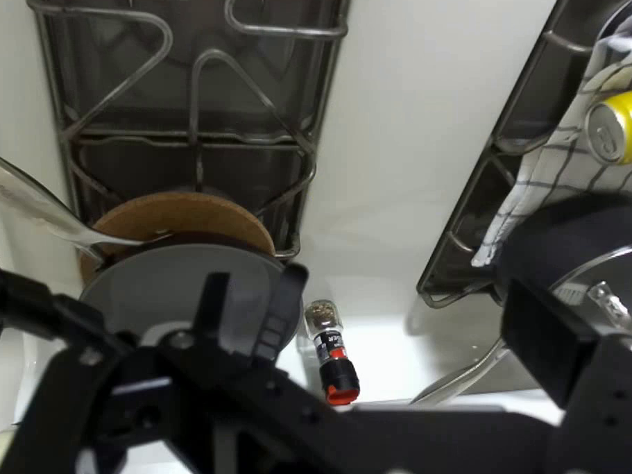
Question: Estimate how far from the lens the spot at pixel (161, 323) is. (Unit: inches) Return JSON.
Answer: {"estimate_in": 19.3}

Question: Estimate how far from the lens the bottle near (331, 352) is. (Unit: inches) Return JSON.
Answer: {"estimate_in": 22.5}

Question: Estimate how far from the lens the spot at pixel (621, 325) is. (Unit: inches) Return JSON.
Answer: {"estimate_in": 18.2}

Question: Estimate how far from the lens the spot at pixel (472, 164) is. (Unit: inches) Return JSON.
Answer: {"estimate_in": 20.3}

Question: Estimate how far from the lens the spot at pixel (21, 21) is. (Unit: inches) Return JSON.
Answer: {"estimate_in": 13.5}

Question: Estimate how far from the lens the spot at pixel (312, 257) is. (Unit: inches) Return JSON.
Answer: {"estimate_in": 22.3}

Question: Depth estimate for the spot at pixel (252, 85), please. (Unit: inches) Return JSON.
Answer: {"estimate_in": 15.9}

Question: Give the depth of the spot at pixel (154, 170) relative to the camera. (Unit: inches) Return JSON.
Answer: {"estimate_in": 17.4}

